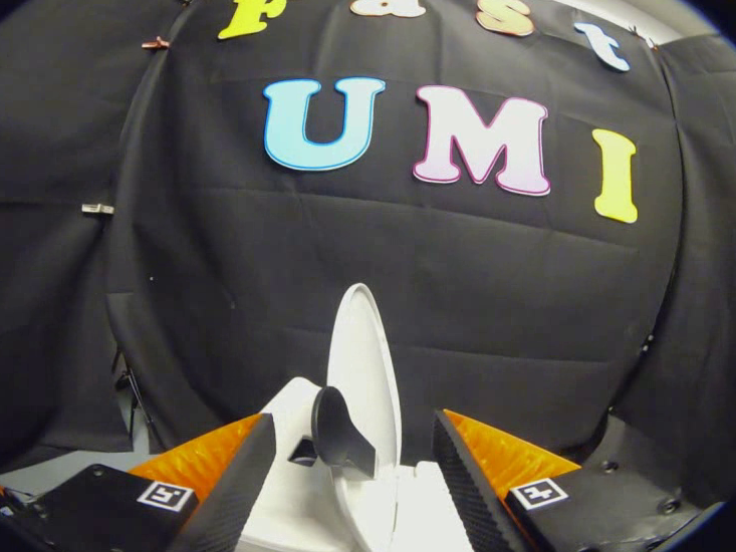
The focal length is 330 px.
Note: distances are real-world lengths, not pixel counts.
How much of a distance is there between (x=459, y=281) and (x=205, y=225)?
0.69 metres

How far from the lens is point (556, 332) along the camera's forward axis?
77.7 centimetres

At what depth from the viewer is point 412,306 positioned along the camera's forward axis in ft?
2.63

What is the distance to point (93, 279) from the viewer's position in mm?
730

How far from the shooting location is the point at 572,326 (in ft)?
2.53

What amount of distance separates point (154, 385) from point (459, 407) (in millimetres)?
998

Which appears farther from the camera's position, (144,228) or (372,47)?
(144,228)

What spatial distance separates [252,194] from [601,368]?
1163mm

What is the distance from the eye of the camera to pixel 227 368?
2.925 feet

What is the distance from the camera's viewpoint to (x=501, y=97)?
0.72 metres

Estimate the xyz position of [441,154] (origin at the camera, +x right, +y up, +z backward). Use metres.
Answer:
(0.182, 0.346, -0.749)

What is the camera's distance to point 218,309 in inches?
33.57

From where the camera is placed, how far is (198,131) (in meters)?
0.77

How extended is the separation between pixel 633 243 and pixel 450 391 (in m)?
0.73

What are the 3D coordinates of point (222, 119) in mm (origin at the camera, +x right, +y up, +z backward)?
(-405, 508, -764)

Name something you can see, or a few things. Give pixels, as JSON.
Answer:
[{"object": "small white plastic toilet", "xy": [350, 530]}]

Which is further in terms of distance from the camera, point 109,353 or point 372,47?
point 109,353
